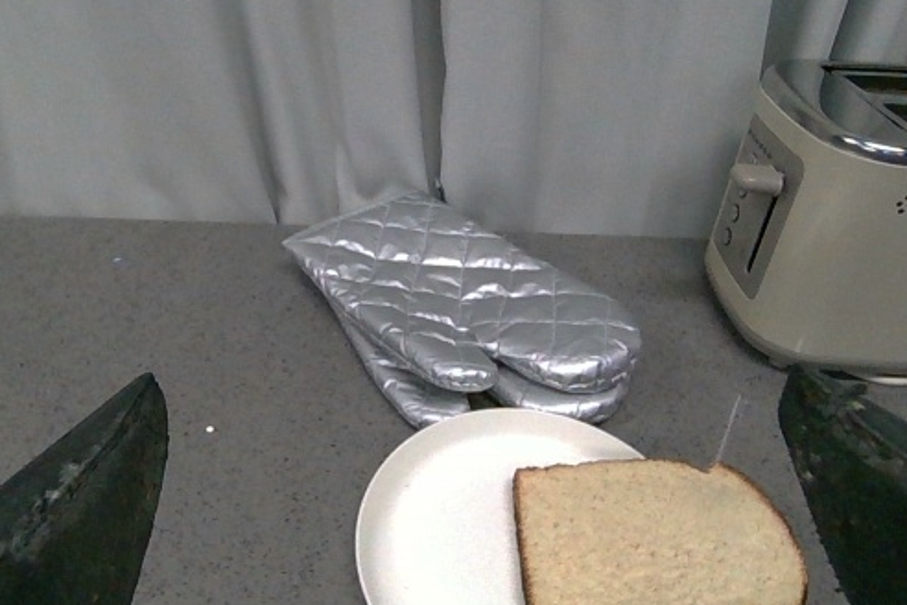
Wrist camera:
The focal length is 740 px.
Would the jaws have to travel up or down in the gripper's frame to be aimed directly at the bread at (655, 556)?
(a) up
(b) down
b
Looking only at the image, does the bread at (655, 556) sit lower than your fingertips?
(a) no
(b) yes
b
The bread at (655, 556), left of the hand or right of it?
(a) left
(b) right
b
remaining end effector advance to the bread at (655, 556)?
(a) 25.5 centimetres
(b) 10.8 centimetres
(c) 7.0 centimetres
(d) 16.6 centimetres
d
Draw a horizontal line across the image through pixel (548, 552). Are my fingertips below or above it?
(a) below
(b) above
b
